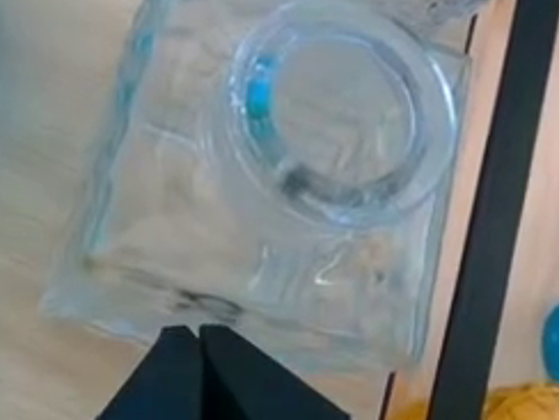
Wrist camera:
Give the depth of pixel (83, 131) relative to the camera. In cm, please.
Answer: About 17 centimetres.
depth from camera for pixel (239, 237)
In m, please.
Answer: About 0.10 metres.
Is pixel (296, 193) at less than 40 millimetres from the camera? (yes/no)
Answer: No.
